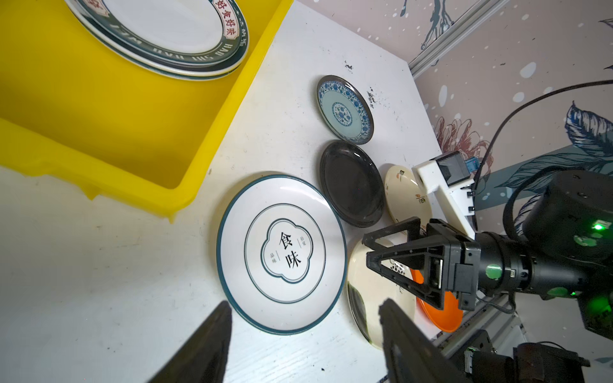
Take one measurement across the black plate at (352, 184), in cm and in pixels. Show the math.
Actual span ≈ 15.1 cm
Edges: (327, 147), (378, 220)
Apparent span = √((378 - 327)² + (220 - 147)²) = 89 px
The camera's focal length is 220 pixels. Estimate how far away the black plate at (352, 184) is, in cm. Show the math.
Distance = focal length · actual span / apparent span = 220 · 15.1 / 89 = 37.3 cm
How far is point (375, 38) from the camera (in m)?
0.668
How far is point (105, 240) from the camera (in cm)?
19.6
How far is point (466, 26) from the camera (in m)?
0.658
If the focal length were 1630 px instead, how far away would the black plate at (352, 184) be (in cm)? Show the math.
Distance = focal length · actual span / apparent span = 1630 · 15.1 / 89 = 276.6 cm
